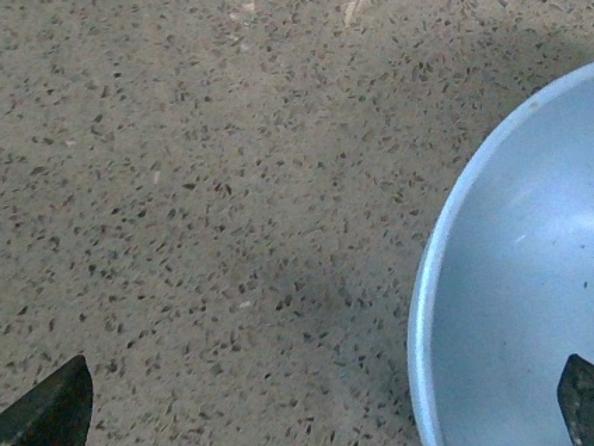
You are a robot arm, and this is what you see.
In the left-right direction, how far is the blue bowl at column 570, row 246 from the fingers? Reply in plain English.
The left/right gap between the gripper fingers and the blue bowl measures 82 mm to the right.
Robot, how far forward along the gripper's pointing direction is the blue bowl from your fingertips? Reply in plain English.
The forward offset of the blue bowl from the gripper's fingertips along the gripper's pointing direction is 67 mm.
